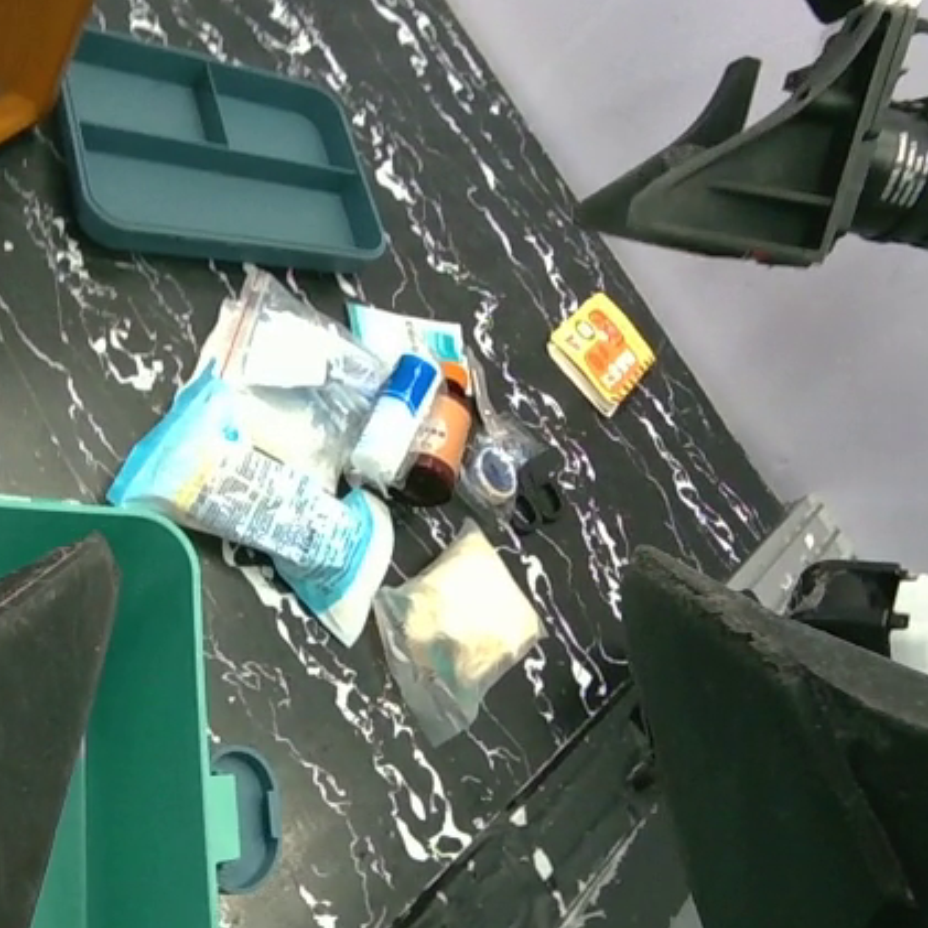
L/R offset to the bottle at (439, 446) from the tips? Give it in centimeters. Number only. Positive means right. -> +4.1
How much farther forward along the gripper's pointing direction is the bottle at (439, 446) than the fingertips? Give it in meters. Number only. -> 0.260
